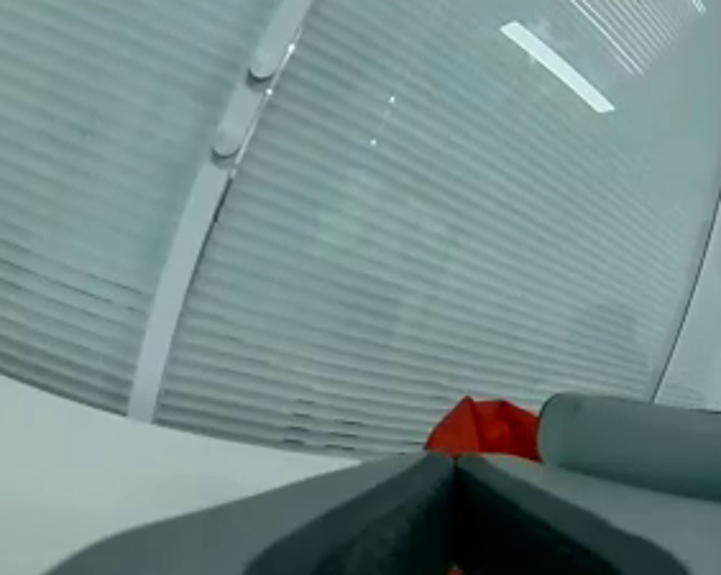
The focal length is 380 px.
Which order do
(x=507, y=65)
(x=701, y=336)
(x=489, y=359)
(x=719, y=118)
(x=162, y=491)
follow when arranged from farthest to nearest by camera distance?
(x=701, y=336)
(x=719, y=118)
(x=489, y=359)
(x=507, y=65)
(x=162, y=491)

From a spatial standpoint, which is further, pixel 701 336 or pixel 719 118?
pixel 701 336

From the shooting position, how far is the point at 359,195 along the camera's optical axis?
46.6cm

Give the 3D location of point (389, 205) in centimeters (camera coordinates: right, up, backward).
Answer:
(3.5, 10.3, -47.9)

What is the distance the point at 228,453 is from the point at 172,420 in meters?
0.098

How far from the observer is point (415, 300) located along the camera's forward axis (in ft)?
1.699

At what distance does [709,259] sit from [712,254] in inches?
0.74

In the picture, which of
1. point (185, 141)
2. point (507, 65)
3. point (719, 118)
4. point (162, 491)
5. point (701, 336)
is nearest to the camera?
point (162, 491)

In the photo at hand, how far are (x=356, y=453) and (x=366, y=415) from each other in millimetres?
62

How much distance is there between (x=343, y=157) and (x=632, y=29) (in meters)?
0.626

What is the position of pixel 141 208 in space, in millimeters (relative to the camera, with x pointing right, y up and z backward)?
(-241, 82, -406)

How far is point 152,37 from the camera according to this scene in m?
0.363

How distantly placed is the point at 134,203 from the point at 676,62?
100.4cm

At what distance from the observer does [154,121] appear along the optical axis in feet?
1.272

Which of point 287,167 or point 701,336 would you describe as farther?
point 701,336

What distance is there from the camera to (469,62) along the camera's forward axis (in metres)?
0.461

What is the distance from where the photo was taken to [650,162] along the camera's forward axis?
1.955 ft

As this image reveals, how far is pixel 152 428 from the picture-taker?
0.398 m

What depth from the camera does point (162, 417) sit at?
451 mm

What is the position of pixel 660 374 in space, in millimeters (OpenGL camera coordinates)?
(716, -229, -751)

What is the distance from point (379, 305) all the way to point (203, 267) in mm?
218

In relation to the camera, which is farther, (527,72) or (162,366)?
(527,72)

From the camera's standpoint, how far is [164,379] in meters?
0.443
